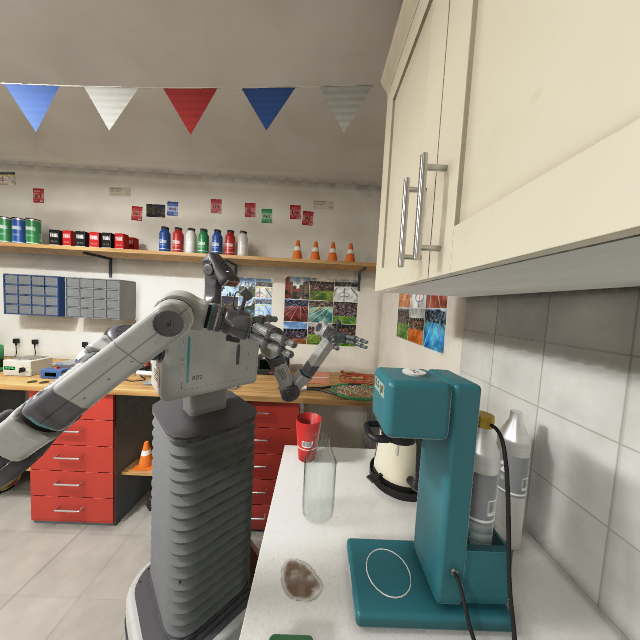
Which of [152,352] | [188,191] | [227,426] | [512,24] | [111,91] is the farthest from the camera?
[188,191]

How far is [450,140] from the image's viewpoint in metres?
0.373

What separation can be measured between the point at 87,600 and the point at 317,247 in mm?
2229

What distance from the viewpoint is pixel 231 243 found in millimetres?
1728

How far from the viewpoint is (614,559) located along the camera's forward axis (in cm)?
39.7

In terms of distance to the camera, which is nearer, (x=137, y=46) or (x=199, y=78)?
(x=137, y=46)

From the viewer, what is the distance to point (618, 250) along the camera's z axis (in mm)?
195

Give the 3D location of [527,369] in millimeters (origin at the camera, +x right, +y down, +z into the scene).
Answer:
(510, 122, 577)

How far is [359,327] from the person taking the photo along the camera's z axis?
193.9 cm

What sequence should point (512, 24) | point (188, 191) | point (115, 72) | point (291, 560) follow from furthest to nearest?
point (188, 191) > point (115, 72) > point (291, 560) > point (512, 24)

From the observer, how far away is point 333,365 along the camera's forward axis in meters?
1.955

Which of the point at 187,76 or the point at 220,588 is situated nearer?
the point at 220,588

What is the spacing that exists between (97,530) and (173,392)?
1.489 meters

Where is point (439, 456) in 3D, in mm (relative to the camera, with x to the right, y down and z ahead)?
(205, 234, 403)

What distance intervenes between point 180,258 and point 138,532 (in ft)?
5.817

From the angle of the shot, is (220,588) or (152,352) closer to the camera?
(152,352)

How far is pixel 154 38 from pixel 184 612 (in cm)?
206.3

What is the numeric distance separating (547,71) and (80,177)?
2796 millimetres

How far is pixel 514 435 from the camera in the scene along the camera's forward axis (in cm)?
51.0

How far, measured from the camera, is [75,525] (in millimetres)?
1442

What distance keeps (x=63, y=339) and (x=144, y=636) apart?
2.079 metres

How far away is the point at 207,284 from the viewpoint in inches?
34.67

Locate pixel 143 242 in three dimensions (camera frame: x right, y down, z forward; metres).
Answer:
(-1.413, -0.620, 1.881)
